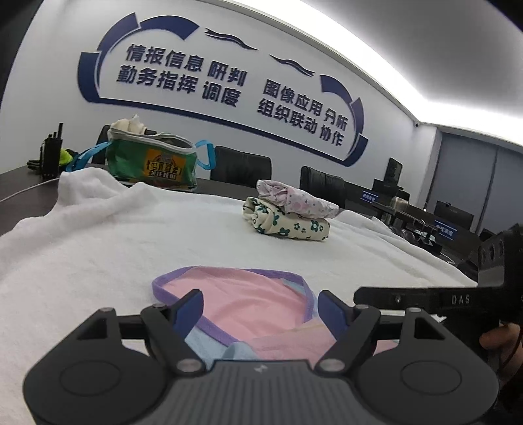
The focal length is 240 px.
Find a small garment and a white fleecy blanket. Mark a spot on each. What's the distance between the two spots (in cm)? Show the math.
Small garment: pixel (267, 217), depth ~ 47.5 cm
White fleecy blanket: pixel (108, 238), depth ~ 28.8 cm
Difference in the image plane ~ 22.8 cm
Depth difference = 47.5 - 28.8 = 18.7 cm
Straight-line distance = sqrt(difference in the image plane**2 + depth difference**2) = sqrt(22.8**2 + 18.7**2) = 29.5 cm
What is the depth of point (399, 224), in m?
1.020
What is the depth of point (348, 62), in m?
2.599
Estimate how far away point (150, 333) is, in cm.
7.3
